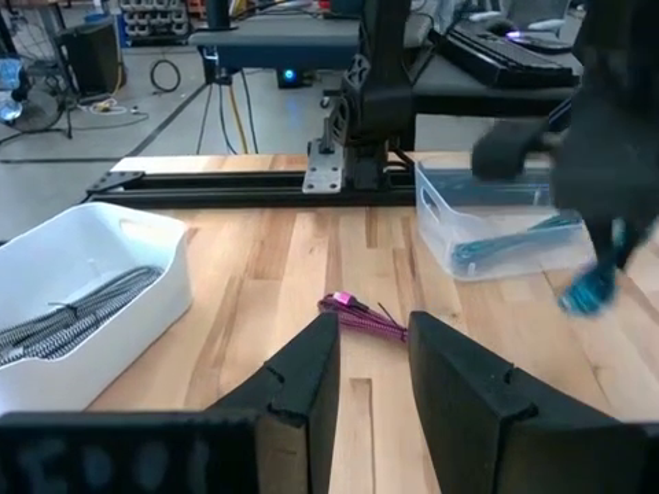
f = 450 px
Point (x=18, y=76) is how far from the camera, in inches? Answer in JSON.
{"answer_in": 124.4}

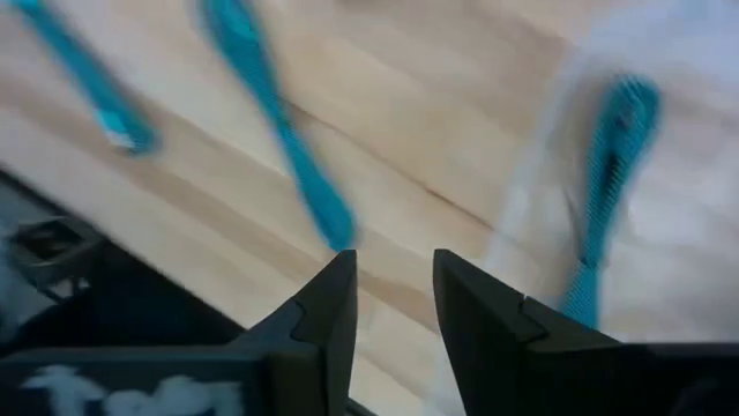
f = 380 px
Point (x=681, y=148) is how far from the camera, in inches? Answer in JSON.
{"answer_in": 6.4}

